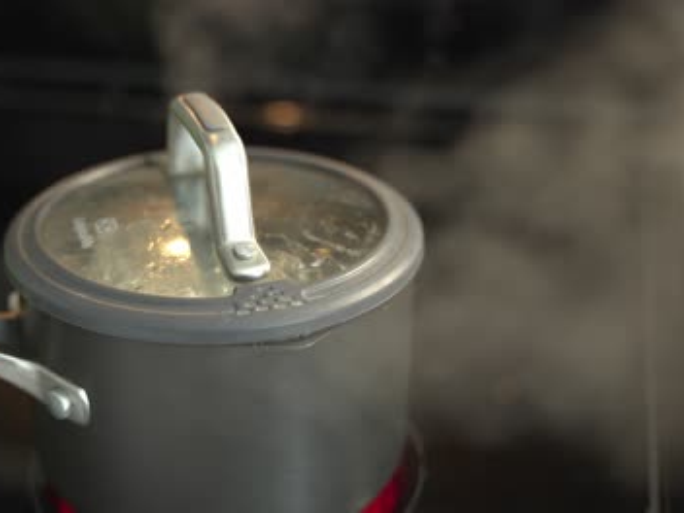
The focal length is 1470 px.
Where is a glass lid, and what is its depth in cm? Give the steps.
Pixel: (185, 228)
Opposite edges: (37, 232), (387, 220)
Size in the image = sqrt((387 - 37)**2 + (232 - 220)**2) = 350 px
True size ~ 16.1 cm
Depth = focal length * true size / size in the image = 1470 * 16.1 / 350 = 67.6 cm
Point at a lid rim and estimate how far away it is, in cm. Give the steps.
Pixel: (214, 311)
Opposite edges: (16, 284), (416, 269)
Size in the image = sqrt((416 - 16)**2 + (284 - 269)**2) = 400 px
True size ~ 16.5 cm
Depth = focal length * true size / size in the image = 1470 * 16.5 / 400 = 60.6 cm
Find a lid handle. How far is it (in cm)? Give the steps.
Pixel: (222, 177)
Opposite edges: (185, 94), (255, 278)
Size in the image = sqrt((255 - 185)**2 + (278 - 94)**2) = 197 px
True size ~ 8.4 cm
Depth = focal length * true size / size in the image = 1470 * 8.4 / 197 = 62.7 cm
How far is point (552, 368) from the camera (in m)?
0.819
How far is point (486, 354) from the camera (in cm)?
83.2
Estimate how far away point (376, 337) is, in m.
0.631
